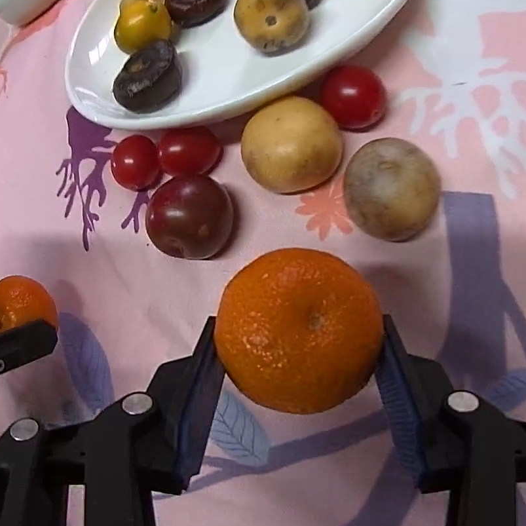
[request] Dragging the brown round fruit near (392, 185) to the left in the image: away from the centre or toward the centre? Return JSON.
[reply] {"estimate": "toward the centre"}
[request] Which half of the photo, left or right, would you crop off to keep the brown round fruit near (392, 185)? Return JSON.
[reply] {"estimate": "left"}
